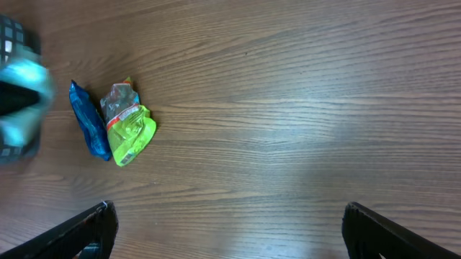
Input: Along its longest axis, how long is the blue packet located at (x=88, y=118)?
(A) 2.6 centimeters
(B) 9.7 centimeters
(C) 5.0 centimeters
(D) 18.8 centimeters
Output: D
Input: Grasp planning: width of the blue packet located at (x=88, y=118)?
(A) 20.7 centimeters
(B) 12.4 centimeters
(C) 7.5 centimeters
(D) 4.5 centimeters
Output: D
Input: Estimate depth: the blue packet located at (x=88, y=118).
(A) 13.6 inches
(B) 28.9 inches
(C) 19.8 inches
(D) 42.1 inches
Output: C
